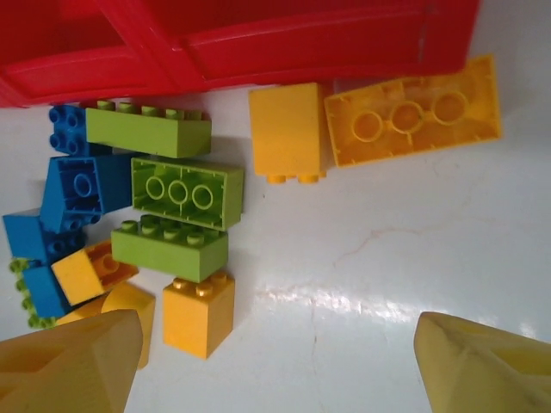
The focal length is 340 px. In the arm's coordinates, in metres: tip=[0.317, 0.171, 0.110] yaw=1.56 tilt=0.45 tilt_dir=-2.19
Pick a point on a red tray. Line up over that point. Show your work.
Red tray: pixel (284, 47)
Where the gripper would land: (343, 233)
Gap right in the image ≈ -0.019 m
Gap up in the image ≈ 0.086 m
Image right, in the arm's axes = (cos(yaw), sin(yaw)) = (cos(1.56), sin(1.56)) = (0.011, 1.000)
Image up, in the arm's axes = (-sin(yaw), cos(yaw)) = (-1.000, 0.011)
Move = gap right × image right + gap up × image up = -0.019 × (0.011, 1.000) + 0.086 × (-1.000, 0.011) = (-0.086, -0.018) m
Goal = tip + move = (0.317, 0.171) + (-0.086, -0.018) = (0.231, 0.153) m
Length of the move = √((-0.086)² + (-0.018)²) = 0.088 m
Already lined up (within 0.02 m)? 0.088 ≥ 0.02, so no
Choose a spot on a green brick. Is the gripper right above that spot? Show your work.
Green brick: pixel (34, 321)
Where the gripper would land: (343, 233)
Gap right in the image ≈ -0.240 m
Gap up in the image ≈ -0.098 m
Image right, in the arm's axes = (cos(yaw), sin(yaw)) = (cos(1.56), sin(1.56)) = (0.011, 1.000)
Image up, in the arm's axes = (-sin(yaw), cos(yaw)) = (-1.000, 0.011)
Move = gap right × image right + gap up × image up = -0.240 × (0.011, 1.000) + (-0.098) × (-1.000, 0.011) = (0.095, -0.241) m
Goal = tip + move = (0.317, 0.171) + (0.095, -0.241) = (0.412, -0.070) m
Length of the move = √(0.095² + (-0.241)²) = 0.259 m
Lined up (within 0.02 m)? 0.259 ≥ 0.02, so no
